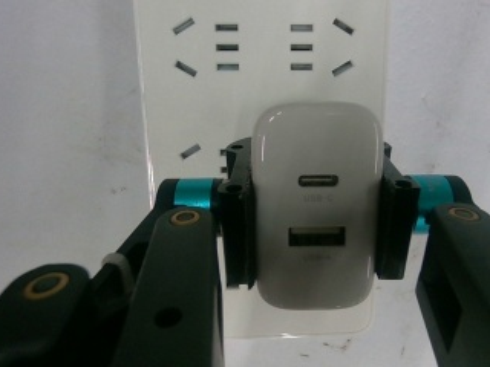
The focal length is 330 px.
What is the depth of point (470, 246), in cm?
6.3
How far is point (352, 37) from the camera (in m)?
0.113
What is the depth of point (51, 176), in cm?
14.8
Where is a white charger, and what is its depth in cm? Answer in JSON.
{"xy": [316, 139], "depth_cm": 8.6}
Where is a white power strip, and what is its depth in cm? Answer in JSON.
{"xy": [239, 57], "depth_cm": 11.3}
